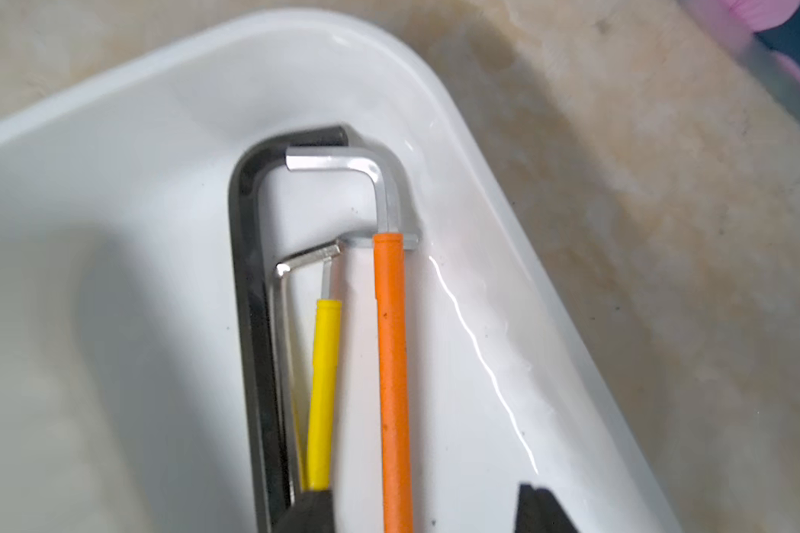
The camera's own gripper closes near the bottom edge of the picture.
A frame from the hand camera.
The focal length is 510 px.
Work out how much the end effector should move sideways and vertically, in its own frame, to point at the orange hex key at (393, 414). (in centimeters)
Aligning the claw with the orange hex key at (393, 414) in the gripper's frame takes 0.4 cm to the left and 5.0 cm down.
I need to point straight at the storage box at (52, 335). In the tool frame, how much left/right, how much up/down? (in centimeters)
In the gripper frame, pointing the fingers straight at the storage box at (52, 335) calls for a shift of 12.6 cm to the left and 2.6 cm down.
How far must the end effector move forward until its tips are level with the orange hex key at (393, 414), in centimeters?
Depth-wise, along the approach, the orange hex key at (393, 414) lies in front of the fingers by 7.5 cm.
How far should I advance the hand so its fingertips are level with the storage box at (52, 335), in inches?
The forward distance from the fingertips along the approach axis to the storage box at (52, 335) is 3.3 in.
